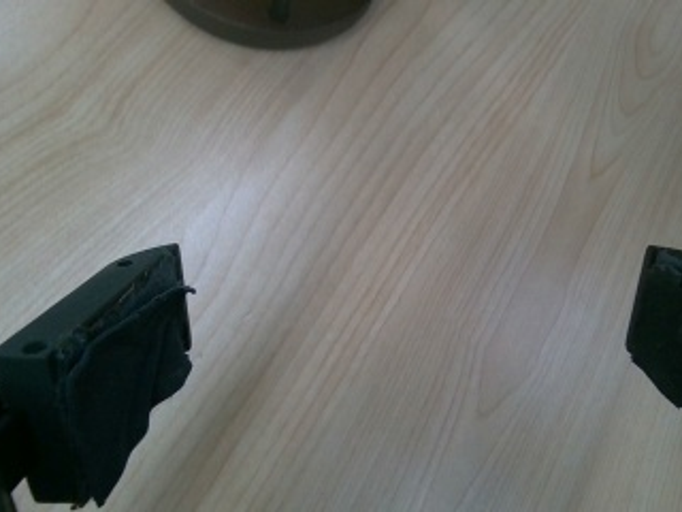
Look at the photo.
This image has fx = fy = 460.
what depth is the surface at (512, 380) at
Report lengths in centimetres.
18.2
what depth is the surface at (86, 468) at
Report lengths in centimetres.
6.5
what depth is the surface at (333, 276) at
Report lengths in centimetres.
17.7
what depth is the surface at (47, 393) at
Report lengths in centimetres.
6.0
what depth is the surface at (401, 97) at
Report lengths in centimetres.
20.5
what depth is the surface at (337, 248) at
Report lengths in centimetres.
18.0
